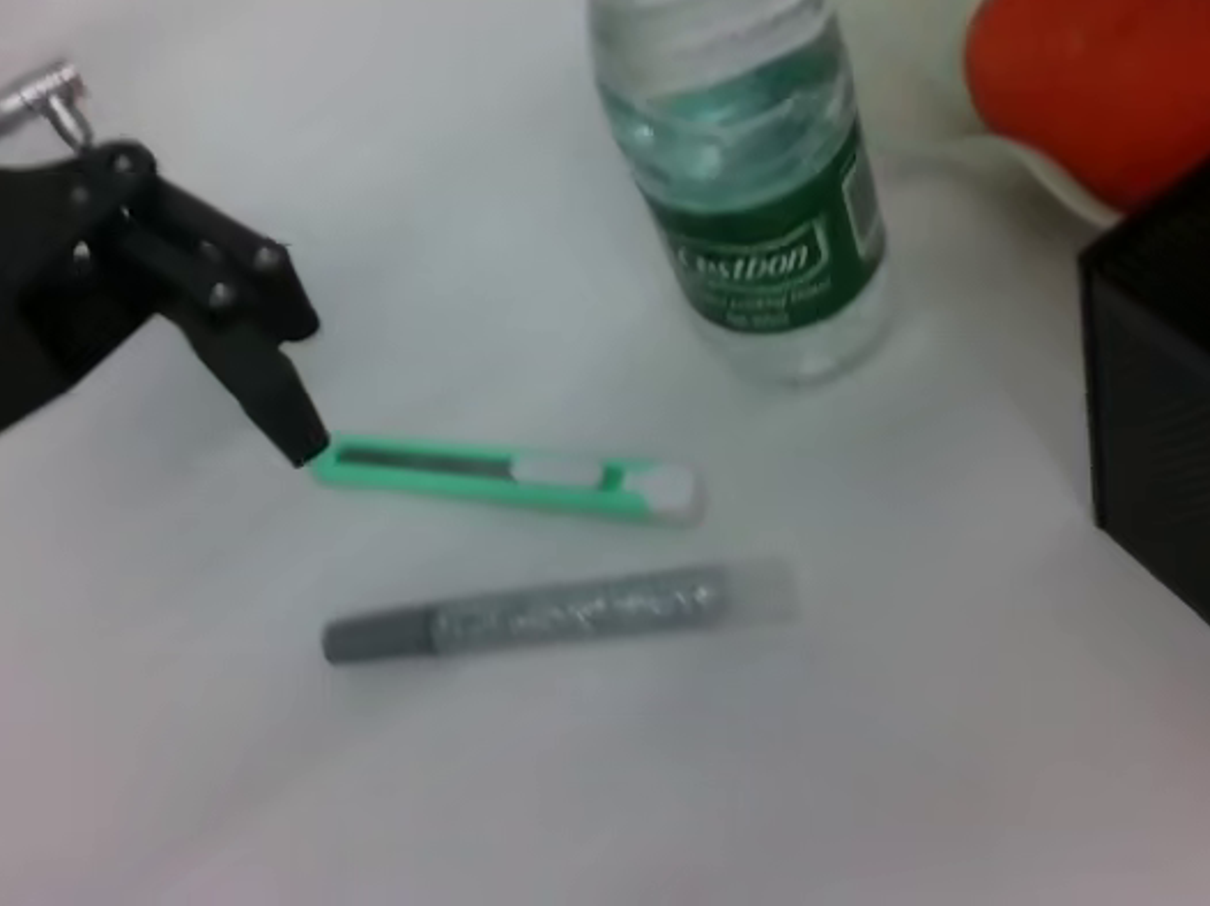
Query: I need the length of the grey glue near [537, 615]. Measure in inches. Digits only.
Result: 5.1
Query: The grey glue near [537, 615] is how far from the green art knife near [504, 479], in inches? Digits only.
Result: 1.9
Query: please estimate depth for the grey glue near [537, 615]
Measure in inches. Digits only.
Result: 14.5
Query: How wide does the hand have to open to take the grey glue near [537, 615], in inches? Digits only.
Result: 0.6
